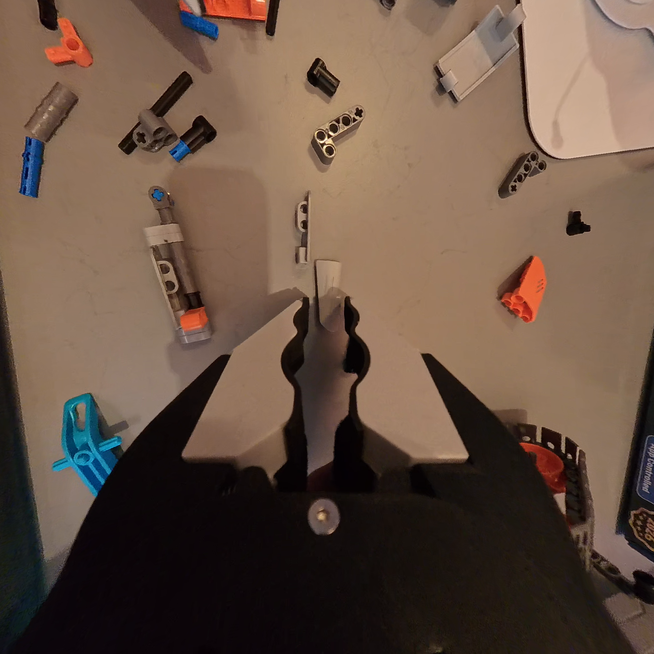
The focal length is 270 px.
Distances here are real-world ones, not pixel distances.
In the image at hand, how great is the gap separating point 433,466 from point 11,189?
195 millimetres

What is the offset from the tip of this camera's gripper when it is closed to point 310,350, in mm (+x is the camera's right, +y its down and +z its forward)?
(-10, 28, 8)

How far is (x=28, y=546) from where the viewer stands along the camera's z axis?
133 millimetres

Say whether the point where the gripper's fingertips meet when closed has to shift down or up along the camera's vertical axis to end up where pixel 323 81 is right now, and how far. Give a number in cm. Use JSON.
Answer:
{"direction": "up", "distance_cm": 10.9}

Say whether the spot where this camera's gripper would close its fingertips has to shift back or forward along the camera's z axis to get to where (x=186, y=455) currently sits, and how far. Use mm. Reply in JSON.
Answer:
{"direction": "back", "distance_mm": 89}

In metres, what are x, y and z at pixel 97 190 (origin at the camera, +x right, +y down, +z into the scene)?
(-0.107, -0.064, 0.128)

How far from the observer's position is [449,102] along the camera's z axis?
0.162 m

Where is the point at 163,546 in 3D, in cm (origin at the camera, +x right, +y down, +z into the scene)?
(-2.7, 3.6, 4.5)

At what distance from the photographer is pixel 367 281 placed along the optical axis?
163 millimetres

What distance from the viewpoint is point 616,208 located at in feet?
0.652

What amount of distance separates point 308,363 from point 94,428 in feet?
0.350

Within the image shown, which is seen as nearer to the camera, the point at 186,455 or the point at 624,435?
the point at 186,455

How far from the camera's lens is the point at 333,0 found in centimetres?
14.1

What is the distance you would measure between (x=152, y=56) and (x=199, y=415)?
0.165 m

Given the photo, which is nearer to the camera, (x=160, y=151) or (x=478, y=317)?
(x=160, y=151)

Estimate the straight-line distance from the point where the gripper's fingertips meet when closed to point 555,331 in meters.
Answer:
0.173

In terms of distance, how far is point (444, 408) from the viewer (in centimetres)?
7.5

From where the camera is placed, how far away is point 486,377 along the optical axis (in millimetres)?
190

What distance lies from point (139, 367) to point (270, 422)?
107mm

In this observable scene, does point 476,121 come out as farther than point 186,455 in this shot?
Yes

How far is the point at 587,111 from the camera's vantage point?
18.0 cm

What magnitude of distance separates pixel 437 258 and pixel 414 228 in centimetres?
2.4

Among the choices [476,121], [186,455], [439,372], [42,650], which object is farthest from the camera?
[476,121]

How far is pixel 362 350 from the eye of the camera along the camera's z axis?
9.8 centimetres

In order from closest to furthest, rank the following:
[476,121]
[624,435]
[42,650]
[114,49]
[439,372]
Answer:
[42,650]
[439,372]
[114,49]
[476,121]
[624,435]

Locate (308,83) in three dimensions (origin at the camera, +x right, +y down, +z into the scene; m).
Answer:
(-0.010, -0.127, 0.143)

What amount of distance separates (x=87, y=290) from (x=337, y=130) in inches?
5.84
